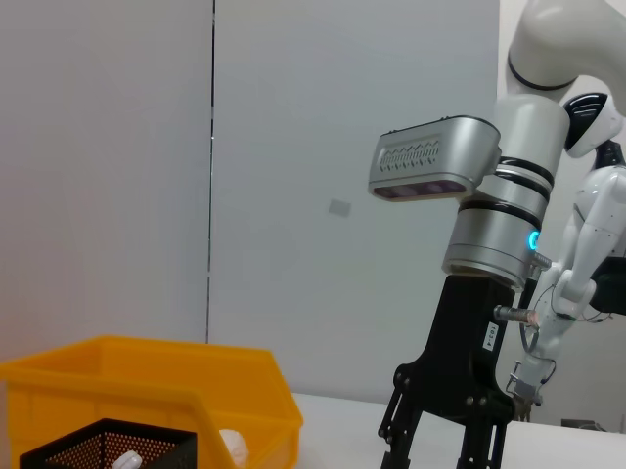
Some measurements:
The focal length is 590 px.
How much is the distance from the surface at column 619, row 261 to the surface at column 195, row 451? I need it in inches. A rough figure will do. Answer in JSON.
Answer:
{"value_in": 70}
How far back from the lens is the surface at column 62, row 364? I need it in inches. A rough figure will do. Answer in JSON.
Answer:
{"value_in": 21}
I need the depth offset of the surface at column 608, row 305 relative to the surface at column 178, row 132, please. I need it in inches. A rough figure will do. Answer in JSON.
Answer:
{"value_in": 40}
